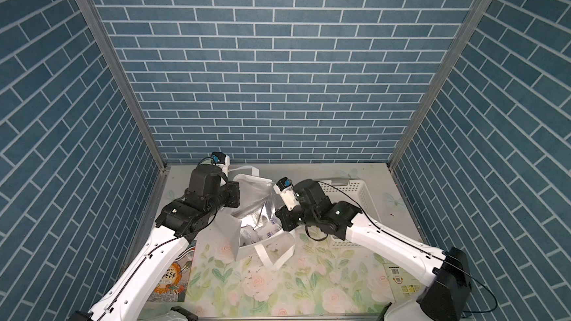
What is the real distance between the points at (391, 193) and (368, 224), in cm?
70.3
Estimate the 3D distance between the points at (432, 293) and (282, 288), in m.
0.51
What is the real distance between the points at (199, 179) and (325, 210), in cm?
31.2
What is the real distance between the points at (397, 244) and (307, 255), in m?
0.48
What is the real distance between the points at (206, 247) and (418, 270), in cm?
72.4
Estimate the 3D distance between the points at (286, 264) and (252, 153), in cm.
57.9
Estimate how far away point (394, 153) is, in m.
1.23
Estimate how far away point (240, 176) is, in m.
0.73
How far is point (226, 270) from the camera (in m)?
0.89
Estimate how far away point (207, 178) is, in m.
0.51
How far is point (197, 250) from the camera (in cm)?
93.9
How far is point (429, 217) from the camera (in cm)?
99.8
